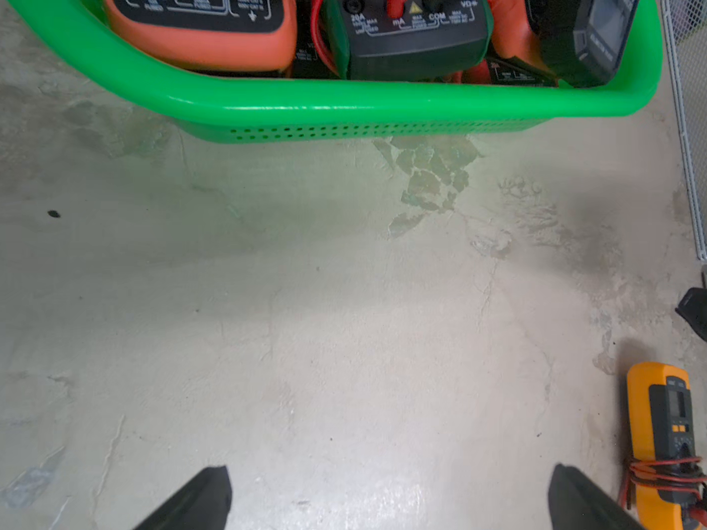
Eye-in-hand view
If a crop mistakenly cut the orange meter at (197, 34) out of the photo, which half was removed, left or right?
Left

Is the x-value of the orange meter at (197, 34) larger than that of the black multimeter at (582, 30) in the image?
No

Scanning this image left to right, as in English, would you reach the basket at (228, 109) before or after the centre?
Before

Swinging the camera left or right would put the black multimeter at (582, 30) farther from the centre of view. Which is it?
Left

